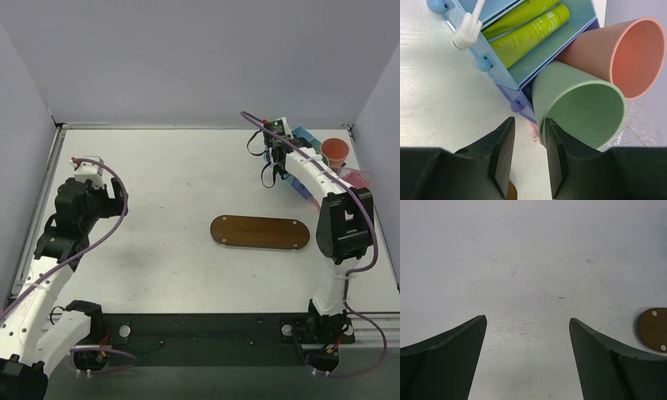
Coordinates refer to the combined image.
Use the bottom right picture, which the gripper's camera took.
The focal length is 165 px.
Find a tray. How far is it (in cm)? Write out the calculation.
Position in the image: (654, 329)
Opposite edges: (652, 308), (652, 349)
Apparent size = 349 - 308 = 41 px
Physical size ≈ 9.3 cm
Depth = focal length × physical size / apparent size = 165 × 9.3 / 41 = 37.4 cm
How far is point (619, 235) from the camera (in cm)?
45.8
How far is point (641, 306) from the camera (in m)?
0.40
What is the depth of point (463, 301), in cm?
35.6
